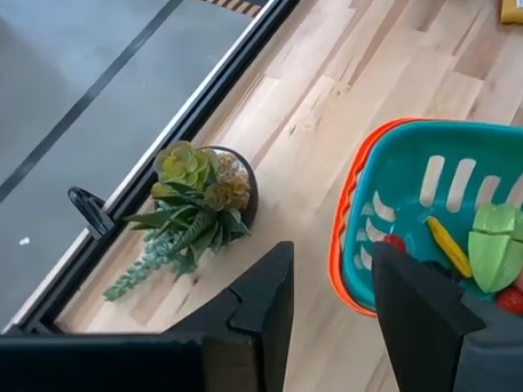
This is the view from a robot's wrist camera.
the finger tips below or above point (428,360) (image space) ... above
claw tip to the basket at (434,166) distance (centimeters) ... 27.3
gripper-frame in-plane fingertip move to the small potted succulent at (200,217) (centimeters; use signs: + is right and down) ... [-9.6, 6.4]
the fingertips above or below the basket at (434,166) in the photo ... below
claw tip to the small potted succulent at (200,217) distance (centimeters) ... 21.4
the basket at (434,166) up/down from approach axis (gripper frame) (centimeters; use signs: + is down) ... 3.8
